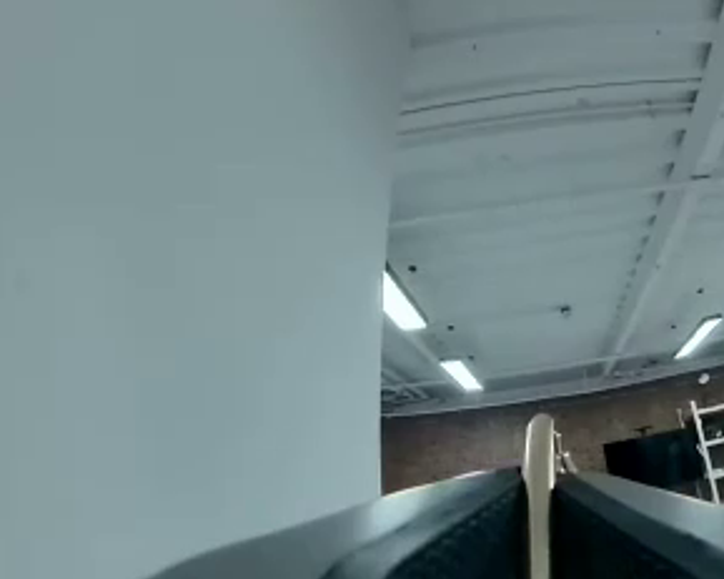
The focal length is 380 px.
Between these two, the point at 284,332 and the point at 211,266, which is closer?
the point at 211,266

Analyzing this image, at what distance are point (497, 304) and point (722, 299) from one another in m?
2.579

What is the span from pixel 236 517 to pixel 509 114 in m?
1.748

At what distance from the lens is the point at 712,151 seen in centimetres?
117.3

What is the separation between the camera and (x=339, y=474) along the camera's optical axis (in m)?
0.562

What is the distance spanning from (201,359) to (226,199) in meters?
0.176

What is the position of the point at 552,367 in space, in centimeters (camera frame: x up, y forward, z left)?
(-94.1, 398.5, -214.7)

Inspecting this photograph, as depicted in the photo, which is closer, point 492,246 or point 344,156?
point 344,156

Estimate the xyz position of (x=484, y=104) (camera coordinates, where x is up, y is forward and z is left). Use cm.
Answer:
(83.7, 154.2, -48.8)

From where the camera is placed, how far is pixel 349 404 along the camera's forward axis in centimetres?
64.1

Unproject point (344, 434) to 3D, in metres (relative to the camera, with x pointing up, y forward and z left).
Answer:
(-0.225, 0.603, 0.036)

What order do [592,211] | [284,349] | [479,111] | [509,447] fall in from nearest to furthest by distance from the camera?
1. [284,349]
2. [479,111]
3. [592,211]
4. [509,447]

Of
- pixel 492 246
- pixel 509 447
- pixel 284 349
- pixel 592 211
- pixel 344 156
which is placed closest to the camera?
pixel 284 349

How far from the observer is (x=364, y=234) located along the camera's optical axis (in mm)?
807

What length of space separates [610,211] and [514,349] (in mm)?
2462

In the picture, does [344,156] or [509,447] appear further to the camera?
[509,447]

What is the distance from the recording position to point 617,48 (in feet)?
3.695

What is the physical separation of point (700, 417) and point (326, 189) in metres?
4.955

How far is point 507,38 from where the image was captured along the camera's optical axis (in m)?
1.247

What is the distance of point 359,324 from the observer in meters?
0.731

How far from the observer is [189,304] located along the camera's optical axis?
391 millimetres

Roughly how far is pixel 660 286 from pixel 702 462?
2493mm

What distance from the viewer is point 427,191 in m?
2.120
